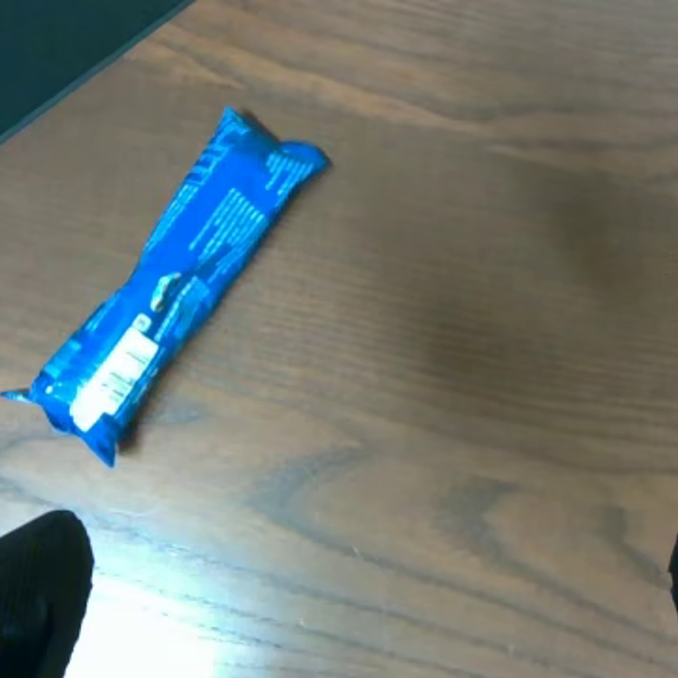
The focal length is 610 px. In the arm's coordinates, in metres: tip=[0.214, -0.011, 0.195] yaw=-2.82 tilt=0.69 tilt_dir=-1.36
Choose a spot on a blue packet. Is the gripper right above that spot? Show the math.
Blue packet: at (247, 176)
Where the gripper would land: (332, 517)
Error right in the image: about -0.046 m
Error up in the image: about 0.153 m
Image right, in the arm's axes = (cos(yaw), sin(yaw)) = (cos(-2.82), sin(-2.82)) = (-0.949, -0.316)
Image up, in the arm's axes = (-sin(yaw), cos(yaw)) = (0.316, -0.949)
Move = error right * image right + error up * image up = -0.046 * (-0.949, -0.316) + 0.153 * (0.316, -0.949) = (0.092, -0.131) m
New position = tip + move = (0.214, -0.011) + (0.092, -0.131) = (0.306, -0.142) m
Distance to move = sqrt(0.092^2 + (-0.131)^2) = 0.160 m
Lined up (within 0.02 m)? 0.160 >= 0.02, so no
